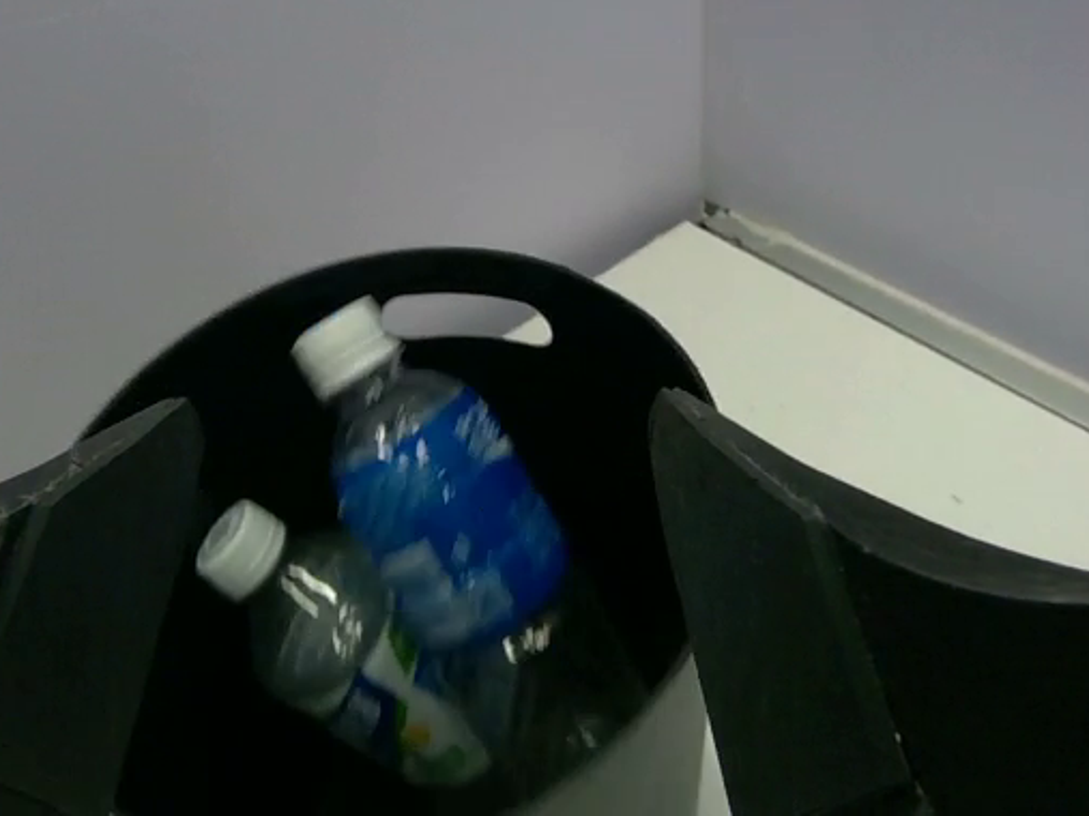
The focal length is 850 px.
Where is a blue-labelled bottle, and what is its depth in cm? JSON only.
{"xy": [452, 516], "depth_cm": 27.9}
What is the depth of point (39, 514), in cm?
9.4
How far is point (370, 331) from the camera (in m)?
0.297
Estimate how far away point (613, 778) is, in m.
0.172
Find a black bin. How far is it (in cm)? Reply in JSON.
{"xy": [213, 746], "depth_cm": 29.1}
